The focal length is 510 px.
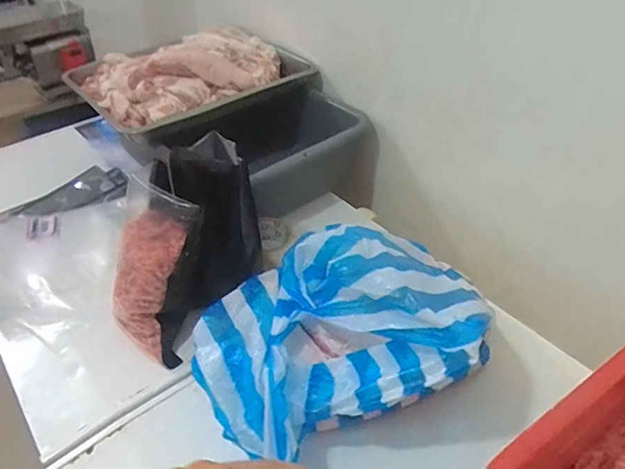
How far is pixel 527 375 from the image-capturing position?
696 mm

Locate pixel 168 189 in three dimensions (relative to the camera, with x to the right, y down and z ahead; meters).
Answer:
(-0.209, -0.066, 0.736)

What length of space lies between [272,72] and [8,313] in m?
0.657

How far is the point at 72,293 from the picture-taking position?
0.831 m

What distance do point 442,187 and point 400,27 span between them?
0.947 feet

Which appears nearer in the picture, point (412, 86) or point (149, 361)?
point (149, 361)

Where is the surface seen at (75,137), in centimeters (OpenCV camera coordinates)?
(-60.8, -24.7, 128.0)

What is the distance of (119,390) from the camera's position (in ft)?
2.280

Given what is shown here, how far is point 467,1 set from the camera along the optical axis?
0.778 m

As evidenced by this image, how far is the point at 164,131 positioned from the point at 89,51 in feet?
3.682

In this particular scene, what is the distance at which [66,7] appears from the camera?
1.852m

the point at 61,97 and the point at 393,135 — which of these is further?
the point at 61,97

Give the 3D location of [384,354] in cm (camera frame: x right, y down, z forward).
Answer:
(7.8, 13.1, 56.6)

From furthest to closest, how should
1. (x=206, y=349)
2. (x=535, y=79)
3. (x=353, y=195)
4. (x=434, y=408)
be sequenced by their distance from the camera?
(x=353, y=195) > (x=535, y=79) > (x=434, y=408) > (x=206, y=349)

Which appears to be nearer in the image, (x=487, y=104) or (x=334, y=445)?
(x=334, y=445)

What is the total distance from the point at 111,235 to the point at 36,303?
0.536 feet

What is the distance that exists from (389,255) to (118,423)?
41.8 centimetres

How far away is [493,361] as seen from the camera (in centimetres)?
71.8

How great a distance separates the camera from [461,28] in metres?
0.801

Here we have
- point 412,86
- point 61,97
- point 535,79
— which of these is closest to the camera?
point 535,79

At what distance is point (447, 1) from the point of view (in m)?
0.797

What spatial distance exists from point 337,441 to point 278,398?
13.9 centimetres

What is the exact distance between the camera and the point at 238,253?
74.4 centimetres
